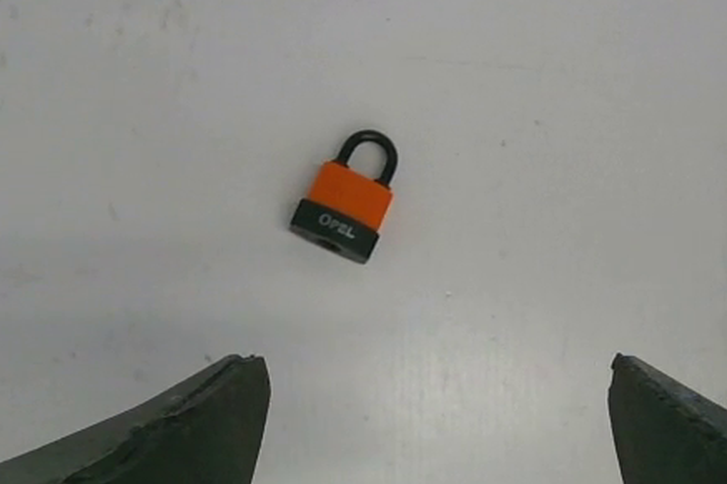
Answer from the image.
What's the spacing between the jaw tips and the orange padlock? ~8.1 in
